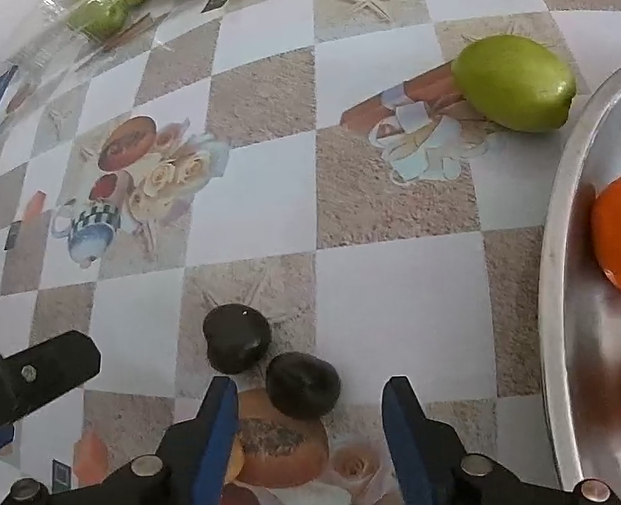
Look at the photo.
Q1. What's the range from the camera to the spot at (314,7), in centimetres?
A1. 22.3

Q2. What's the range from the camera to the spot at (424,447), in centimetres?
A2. 8.0

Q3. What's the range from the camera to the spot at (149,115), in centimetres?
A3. 24.5

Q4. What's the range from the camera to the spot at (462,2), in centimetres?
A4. 18.7

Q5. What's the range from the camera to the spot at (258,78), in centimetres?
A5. 21.6

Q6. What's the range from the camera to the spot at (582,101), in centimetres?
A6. 14.6

